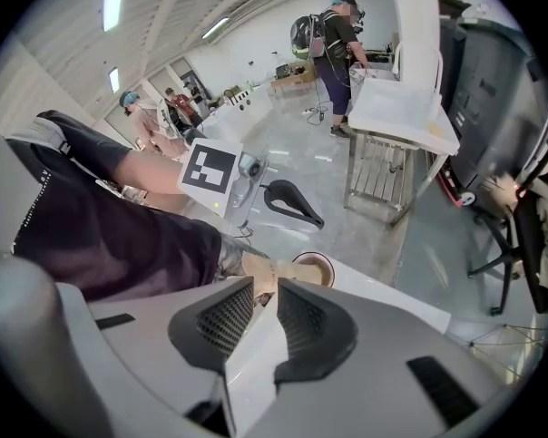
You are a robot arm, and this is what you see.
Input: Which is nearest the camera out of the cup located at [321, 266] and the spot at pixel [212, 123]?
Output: The cup located at [321, 266]
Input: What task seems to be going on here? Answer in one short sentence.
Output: Someone seems to be handling a round, brown-rimmed container near the gripper, though the exact task isn't clear.
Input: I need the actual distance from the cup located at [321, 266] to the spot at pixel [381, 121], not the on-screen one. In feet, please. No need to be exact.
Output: Roughly 2 ft
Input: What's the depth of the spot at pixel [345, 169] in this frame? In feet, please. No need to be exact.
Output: Roughly 4 ft
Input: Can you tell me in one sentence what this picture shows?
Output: It shows a wide-angle view past dark gripper fingers into a bright workshop-like room, with a person in dark clothing close by, a black-and-white marker card, a white table and other people in the background.
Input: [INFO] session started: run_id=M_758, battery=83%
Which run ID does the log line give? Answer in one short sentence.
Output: The run ID is M_758.
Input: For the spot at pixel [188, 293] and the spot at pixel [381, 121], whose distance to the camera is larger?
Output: The spot at pixel [381, 121]
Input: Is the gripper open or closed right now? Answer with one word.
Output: Open
